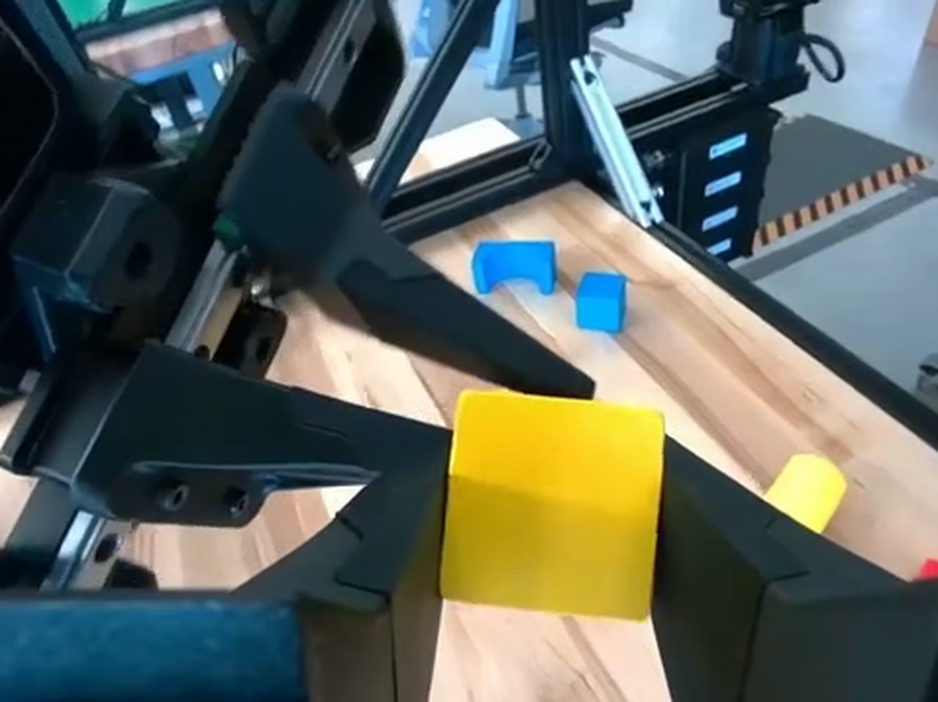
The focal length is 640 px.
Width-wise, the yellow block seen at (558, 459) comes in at 2.9 centimeters.
